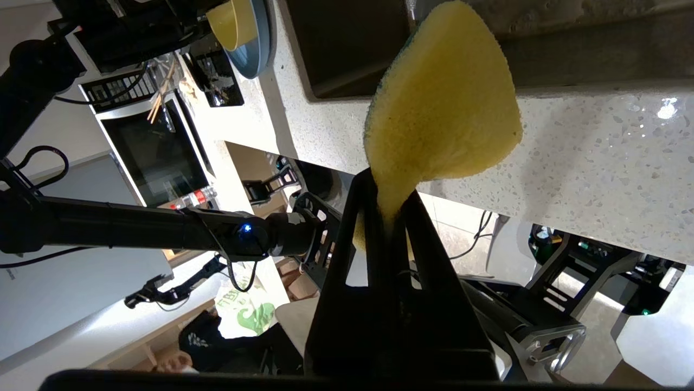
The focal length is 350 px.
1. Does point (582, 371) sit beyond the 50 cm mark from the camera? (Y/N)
Y
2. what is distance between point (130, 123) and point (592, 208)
Just about 139 cm.
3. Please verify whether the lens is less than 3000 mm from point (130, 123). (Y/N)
Y
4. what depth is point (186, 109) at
It's roughly 129 cm from the lens.
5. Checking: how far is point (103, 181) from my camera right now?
The camera is 161 cm from point (103, 181).
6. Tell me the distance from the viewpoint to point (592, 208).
It's about 23 cm away.
